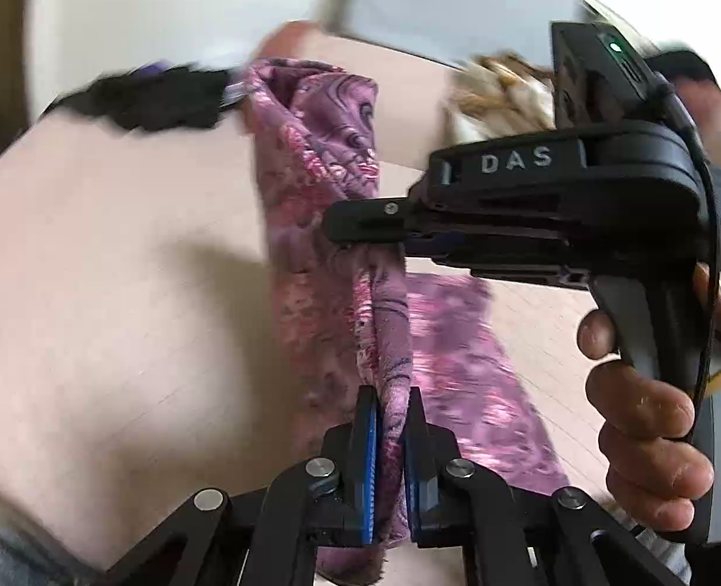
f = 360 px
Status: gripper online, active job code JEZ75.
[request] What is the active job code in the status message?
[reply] The active job code is JEZ75.
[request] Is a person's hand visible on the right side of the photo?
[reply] Yes, it is.
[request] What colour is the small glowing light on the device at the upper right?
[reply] Green
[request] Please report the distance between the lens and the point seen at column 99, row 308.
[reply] 320mm
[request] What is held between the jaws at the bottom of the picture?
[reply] It is a piece of patterned cloth.
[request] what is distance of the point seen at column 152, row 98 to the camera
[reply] 540mm
